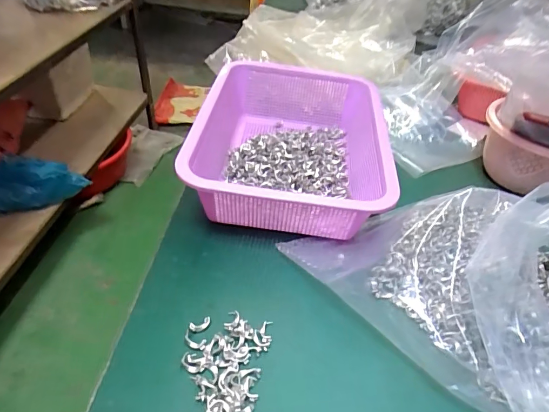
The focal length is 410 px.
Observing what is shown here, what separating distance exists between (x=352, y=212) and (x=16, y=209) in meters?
1.076

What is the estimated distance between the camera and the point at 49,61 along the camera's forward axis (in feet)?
3.590

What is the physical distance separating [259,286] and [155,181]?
4.240 feet

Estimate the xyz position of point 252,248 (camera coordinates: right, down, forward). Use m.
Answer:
(-0.023, 0.045, 0.434)

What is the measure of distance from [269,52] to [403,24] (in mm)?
378

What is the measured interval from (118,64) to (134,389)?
6.879 ft

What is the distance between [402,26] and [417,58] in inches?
8.15

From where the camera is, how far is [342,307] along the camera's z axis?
36.6 centimetres

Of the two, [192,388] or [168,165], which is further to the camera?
[168,165]

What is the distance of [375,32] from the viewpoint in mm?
827

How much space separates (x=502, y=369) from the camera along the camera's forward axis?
33.6 cm

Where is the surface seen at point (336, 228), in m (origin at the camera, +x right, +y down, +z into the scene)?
(0.066, 0.024, 0.433)

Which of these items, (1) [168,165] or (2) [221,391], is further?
(1) [168,165]

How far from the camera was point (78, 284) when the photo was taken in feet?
3.933

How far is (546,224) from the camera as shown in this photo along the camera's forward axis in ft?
0.924

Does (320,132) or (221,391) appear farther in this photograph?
(320,132)

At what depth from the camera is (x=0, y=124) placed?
1277 mm

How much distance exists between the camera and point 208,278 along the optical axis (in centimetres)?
40.3

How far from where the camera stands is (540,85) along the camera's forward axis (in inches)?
20.16

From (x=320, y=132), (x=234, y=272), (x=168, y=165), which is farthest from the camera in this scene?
(x=168, y=165)

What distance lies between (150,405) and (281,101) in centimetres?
44.4

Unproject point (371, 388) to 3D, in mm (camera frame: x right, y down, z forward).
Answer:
(77, 146, 326)

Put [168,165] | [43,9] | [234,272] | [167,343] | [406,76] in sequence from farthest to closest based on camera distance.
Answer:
[168,165]
[43,9]
[406,76]
[234,272]
[167,343]
